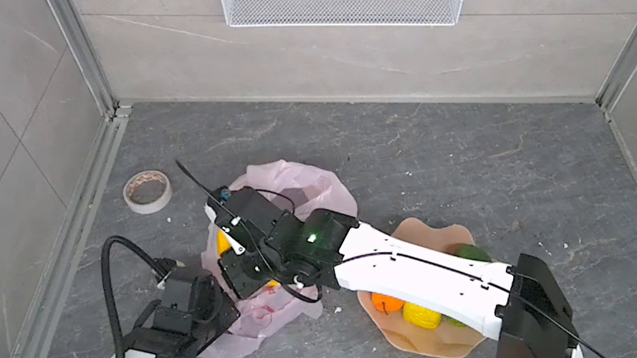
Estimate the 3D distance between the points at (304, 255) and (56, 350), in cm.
57.0
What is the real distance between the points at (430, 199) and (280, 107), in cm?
41.0
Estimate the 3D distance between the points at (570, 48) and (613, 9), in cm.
11.3
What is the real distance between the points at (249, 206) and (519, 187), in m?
0.674
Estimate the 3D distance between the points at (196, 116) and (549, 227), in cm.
79.3
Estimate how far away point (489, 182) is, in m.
1.084
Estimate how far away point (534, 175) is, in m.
1.098
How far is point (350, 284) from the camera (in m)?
0.575
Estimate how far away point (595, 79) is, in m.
1.228
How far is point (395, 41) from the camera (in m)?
1.138
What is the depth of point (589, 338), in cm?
88.5
